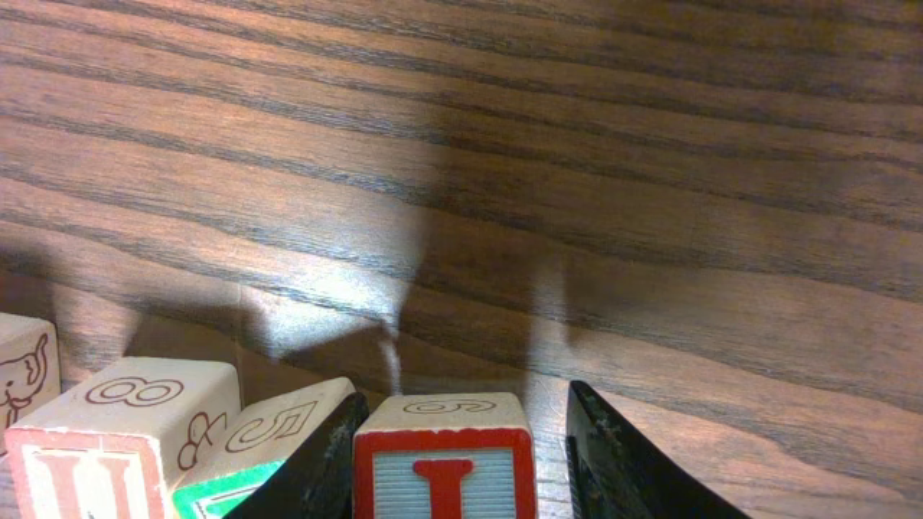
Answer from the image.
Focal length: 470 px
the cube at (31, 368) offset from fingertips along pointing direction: 1.6 cm
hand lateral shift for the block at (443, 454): 0.2 cm to the left
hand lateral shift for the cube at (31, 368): 10.0 cm to the left
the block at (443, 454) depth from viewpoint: 7.4 cm
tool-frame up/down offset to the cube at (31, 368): 0.2 cm up
